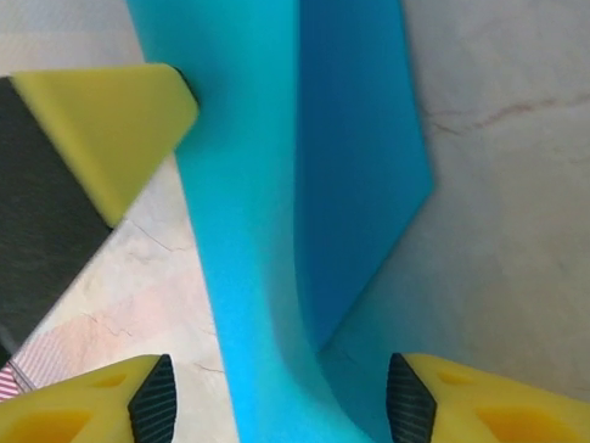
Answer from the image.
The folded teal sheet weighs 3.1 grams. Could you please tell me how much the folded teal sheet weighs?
3.1 grams
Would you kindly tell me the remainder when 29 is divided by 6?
5
From the camera, how far is the paper @ (254, 147)? Tell me briefly.
Around 12.0 cm.
Does pixel (172, 141) lie farther from the camera than pixel (526, 233)?
Yes.
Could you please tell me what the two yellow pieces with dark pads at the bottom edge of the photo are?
They are the fingers of the gripper.
Can you tell how far pixel (548, 99) is from the camera? Tell me briefly.
Around 7.2 cm.
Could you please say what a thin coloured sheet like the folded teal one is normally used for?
A sheet like that is normally used for crafts, such as folding, cutting and decorating.
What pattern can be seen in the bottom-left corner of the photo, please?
Pink and white stripes
Of pixel (147, 113) and pixel (521, 37), is the latter farther from the camera?
No.
